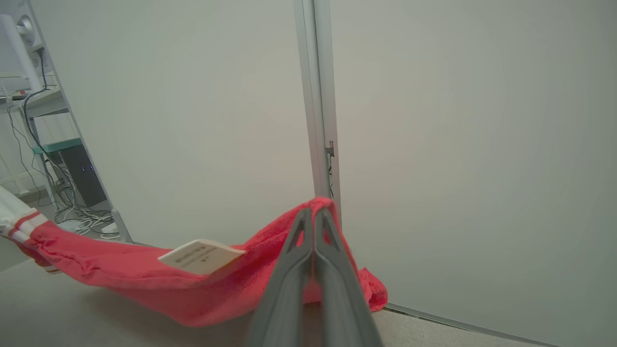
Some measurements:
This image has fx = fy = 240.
* **point (274, 99) rearward offset from point (558, 179):** 6.8 inches.
* **point (194, 85) rearward offset from point (550, 107):** 11.1 inches.
* **point (222, 111) rearward offset from point (577, 228):** 9.3 inches.
* **viewer distance to point (306, 126):** 20.7 inches.
* **3D distance between point (577, 228) and point (274, 99):** 23.8 inches.
